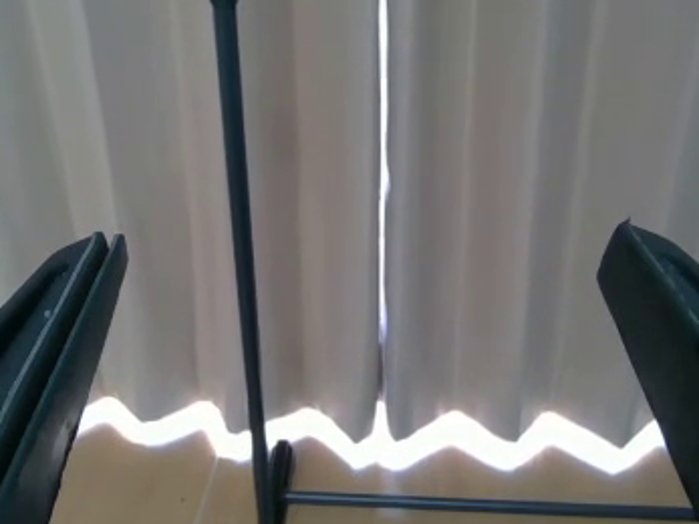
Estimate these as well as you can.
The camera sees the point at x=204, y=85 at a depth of 860 millimetres.
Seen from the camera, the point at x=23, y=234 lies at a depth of 1006 millimetres.
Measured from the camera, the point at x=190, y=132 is 906 millimetres away.
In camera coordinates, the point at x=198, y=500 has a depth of 1025 millimetres.
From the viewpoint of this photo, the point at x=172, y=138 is 923 millimetres away.
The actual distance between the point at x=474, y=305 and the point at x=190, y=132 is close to 496 millimetres.
